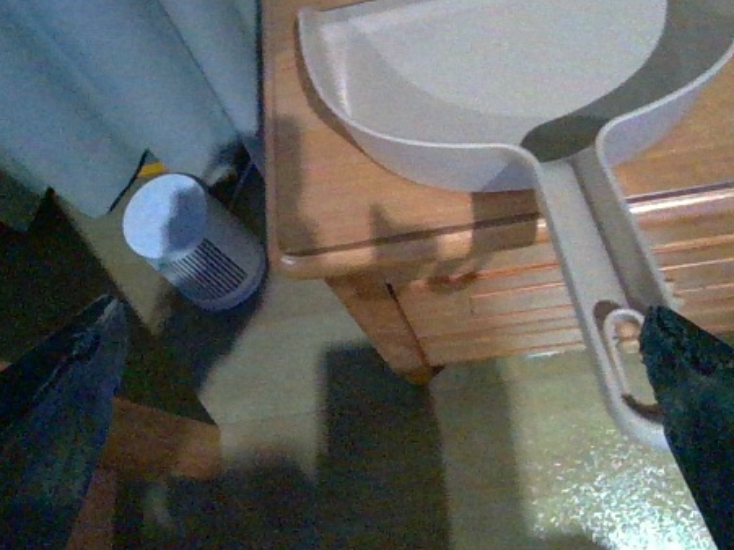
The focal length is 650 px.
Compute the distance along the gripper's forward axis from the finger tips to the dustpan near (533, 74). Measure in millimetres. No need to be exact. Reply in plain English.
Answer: 276 mm forward.
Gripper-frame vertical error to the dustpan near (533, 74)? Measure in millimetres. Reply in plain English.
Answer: The up/down offset of the dustpan near (533, 74) from the tool axis, in the gripper frame, is 60 mm down.
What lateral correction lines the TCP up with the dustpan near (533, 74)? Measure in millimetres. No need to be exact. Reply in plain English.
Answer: Roughly 111 mm to the right for the dustpan near (533, 74).
